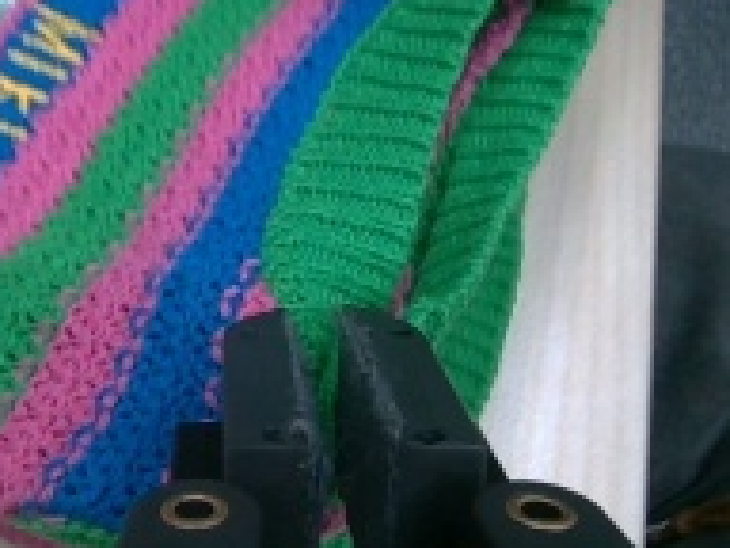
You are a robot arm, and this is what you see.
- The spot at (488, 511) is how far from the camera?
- Close to 7.2 cm.
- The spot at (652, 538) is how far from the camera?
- Close to 29.1 cm.
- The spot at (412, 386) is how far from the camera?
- Close to 8.6 cm.
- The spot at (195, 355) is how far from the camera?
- Close to 11.9 cm.
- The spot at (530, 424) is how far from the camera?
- Close to 17.7 cm.
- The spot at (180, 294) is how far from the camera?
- Close to 12.7 cm.
